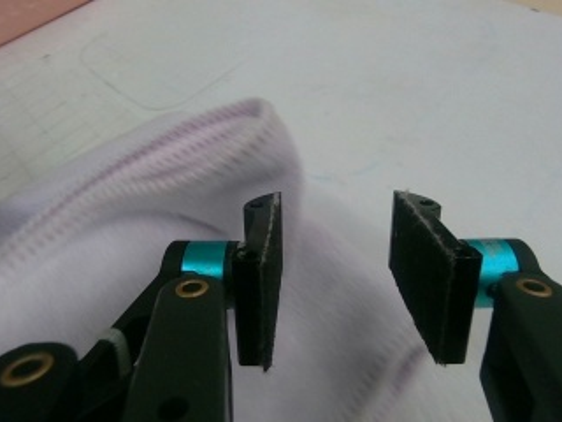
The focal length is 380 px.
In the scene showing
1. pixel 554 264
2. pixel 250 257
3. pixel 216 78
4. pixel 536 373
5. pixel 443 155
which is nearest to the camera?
pixel 536 373

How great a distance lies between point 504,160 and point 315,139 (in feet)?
0.325

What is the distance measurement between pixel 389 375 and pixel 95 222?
0.154 meters

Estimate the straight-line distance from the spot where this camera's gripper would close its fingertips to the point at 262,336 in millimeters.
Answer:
43

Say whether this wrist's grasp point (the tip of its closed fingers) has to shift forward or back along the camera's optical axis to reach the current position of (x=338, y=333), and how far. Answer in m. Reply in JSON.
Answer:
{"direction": "forward", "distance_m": 0.041}

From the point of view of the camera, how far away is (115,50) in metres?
0.319

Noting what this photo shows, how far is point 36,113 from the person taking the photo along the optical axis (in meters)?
0.286

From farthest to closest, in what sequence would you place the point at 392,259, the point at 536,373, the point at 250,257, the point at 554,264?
1. the point at 554,264
2. the point at 392,259
3. the point at 250,257
4. the point at 536,373

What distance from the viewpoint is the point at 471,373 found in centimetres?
13.5

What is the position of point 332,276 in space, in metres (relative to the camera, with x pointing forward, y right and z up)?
(0.168, 0.023, -0.029)

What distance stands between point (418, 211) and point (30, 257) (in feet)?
0.602

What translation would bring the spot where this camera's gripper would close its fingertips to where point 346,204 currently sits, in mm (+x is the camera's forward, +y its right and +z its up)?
(76, 19, 9)

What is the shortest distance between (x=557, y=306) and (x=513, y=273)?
11 mm

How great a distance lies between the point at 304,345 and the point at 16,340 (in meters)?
0.130

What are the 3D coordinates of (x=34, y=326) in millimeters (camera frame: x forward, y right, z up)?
(177, -112, -52)

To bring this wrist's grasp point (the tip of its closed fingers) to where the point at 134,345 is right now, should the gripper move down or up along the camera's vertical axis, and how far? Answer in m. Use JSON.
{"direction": "down", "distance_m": 0.018}

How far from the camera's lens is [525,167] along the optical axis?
0.593 ft

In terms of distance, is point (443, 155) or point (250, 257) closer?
point (250, 257)

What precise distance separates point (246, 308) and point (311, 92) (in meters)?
0.195

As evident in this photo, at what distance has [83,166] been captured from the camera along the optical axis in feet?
0.752

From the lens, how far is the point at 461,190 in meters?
0.180

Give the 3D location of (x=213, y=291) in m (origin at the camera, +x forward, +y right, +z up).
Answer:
(0.069, -0.012, -0.014)

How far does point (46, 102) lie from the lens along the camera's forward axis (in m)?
0.291

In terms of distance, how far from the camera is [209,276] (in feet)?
0.241

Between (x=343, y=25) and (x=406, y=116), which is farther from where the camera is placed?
(x=343, y=25)

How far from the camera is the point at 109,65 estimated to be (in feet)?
1.003

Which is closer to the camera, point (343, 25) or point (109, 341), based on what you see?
point (109, 341)
